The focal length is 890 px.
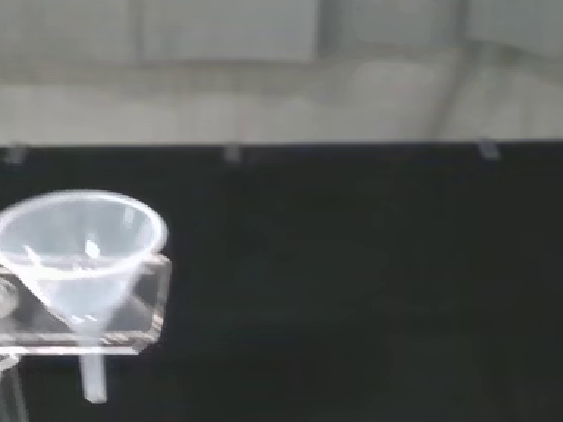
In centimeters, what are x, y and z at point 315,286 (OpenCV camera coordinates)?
(3.1, 6.9, 81.4)

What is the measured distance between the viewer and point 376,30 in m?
1.308

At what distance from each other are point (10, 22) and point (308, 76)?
437mm

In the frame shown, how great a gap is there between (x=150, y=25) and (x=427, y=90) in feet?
1.476

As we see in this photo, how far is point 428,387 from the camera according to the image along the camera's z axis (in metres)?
0.699

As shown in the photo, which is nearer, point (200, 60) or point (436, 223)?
point (436, 223)

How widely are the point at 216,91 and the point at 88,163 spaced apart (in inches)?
16.21

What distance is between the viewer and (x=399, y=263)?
0.845m

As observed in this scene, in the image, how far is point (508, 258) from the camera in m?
0.852

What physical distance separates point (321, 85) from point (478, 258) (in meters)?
0.610

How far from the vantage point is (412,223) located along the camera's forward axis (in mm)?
906

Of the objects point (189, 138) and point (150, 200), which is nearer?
point (150, 200)

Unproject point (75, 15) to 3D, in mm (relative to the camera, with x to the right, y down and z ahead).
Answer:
(-277, -263, 1231)

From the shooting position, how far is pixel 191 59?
127.8 cm

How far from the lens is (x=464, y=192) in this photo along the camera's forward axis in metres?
0.960

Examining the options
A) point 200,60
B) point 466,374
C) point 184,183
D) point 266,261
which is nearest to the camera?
point 466,374

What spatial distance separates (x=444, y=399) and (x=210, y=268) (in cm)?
26.2

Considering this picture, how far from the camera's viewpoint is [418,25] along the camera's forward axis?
1310mm

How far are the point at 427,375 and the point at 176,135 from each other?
80.6cm

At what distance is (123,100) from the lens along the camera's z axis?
4.525 ft

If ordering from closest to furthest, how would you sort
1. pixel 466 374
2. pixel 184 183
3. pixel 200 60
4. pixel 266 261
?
pixel 466 374 < pixel 266 261 < pixel 184 183 < pixel 200 60

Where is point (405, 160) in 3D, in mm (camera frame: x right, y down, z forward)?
(141, -58, 1021)
